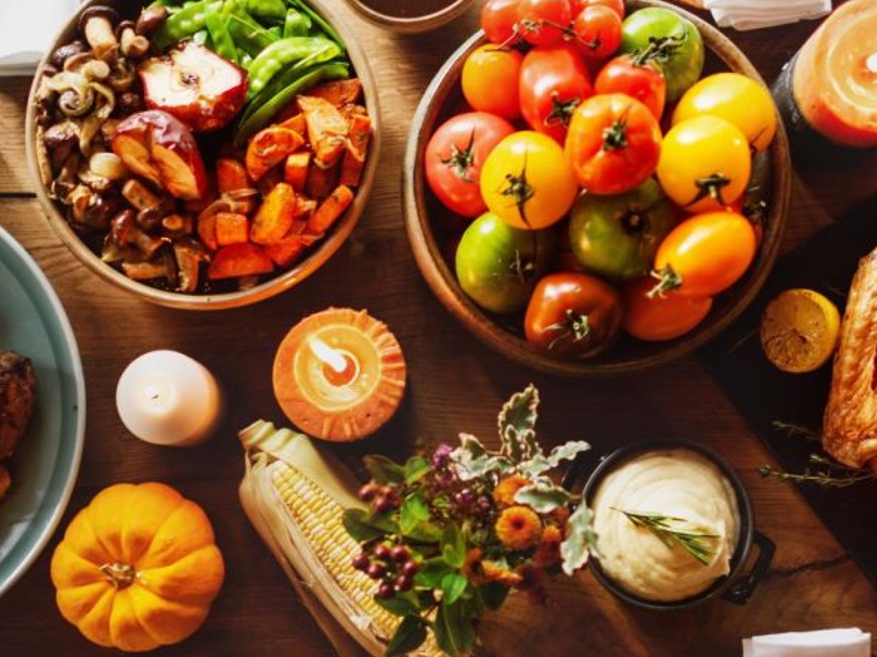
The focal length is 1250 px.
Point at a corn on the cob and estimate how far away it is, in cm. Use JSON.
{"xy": [323, 547], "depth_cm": 78.9}
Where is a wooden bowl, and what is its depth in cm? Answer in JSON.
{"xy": [510, 330], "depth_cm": 78.5}
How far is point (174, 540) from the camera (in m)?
0.80
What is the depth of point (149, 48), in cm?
77.7
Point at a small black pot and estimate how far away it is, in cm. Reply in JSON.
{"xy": [738, 553], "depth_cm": 80.0}
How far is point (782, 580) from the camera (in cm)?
84.2
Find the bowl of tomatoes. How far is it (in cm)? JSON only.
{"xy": [595, 179], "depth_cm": 69.7}
